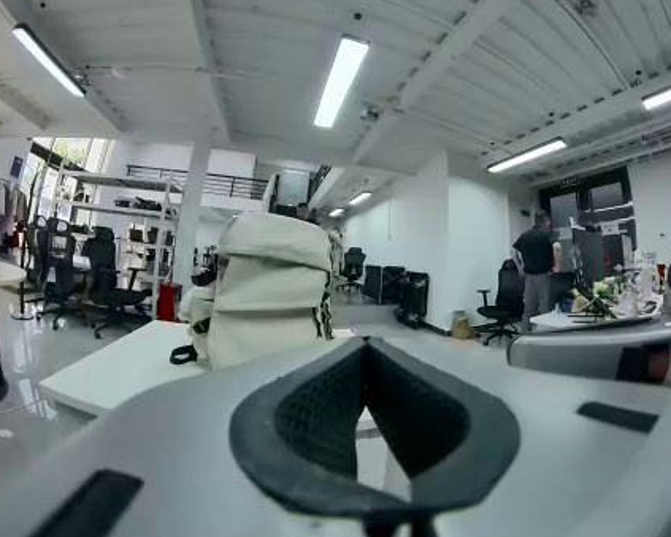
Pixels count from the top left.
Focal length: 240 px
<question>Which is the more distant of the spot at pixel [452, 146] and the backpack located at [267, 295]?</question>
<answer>the spot at pixel [452, 146]</answer>
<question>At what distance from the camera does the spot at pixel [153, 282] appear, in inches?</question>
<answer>106.7 inches</answer>
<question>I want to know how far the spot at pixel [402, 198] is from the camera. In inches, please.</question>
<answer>169.8 inches</answer>
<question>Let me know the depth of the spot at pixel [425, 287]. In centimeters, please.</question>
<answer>355.1 centimeters</answer>
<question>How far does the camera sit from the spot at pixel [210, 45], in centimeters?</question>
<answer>145.8 centimeters</answer>
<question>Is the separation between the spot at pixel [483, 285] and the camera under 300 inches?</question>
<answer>yes</answer>
